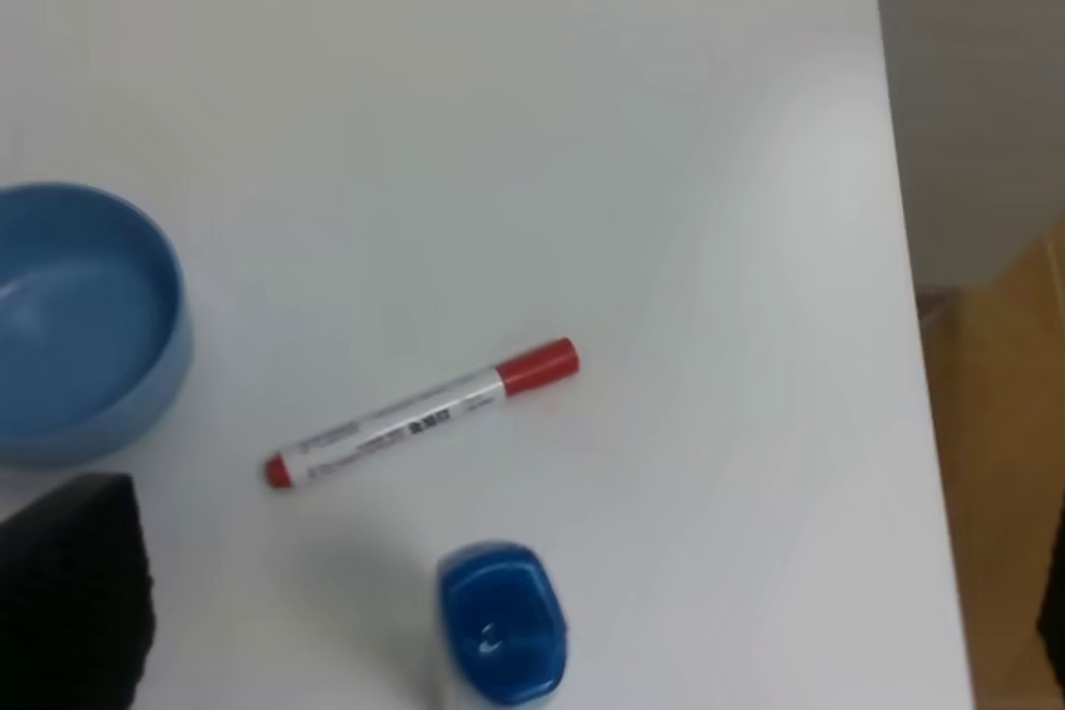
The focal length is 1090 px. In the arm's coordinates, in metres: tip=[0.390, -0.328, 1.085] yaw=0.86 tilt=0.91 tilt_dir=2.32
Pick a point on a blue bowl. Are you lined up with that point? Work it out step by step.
Blue bowl: pixel (95, 319)
Where the gripper would land if lowered vertically: below the image
Gap right in the image: about -0.168 m
Gap up in the image: about 0.187 m
Image right, in the arm's axes = (cos(yaw), sin(yaw)) = (cos(0.86), sin(0.86)) = (0.652, 0.758)
Image up, in the arm's axes = (-sin(yaw), cos(yaw)) = (-0.758, 0.652)
Move = gap right * image right + gap up * image up = -0.168 * (0.652, 0.758) + 0.187 * (-0.758, 0.652) = (-0.251, -0.005) m
Goal = tip + move = (0.390, -0.328) + (-0.251, -0.005) = (0.139, -0.333) m
Length of the move = sqrt((-0.251)^2 + (-0.005)^2) = 0.251 m
Lined up (within 0.02 m)? 0.251 >= 0.02, so no
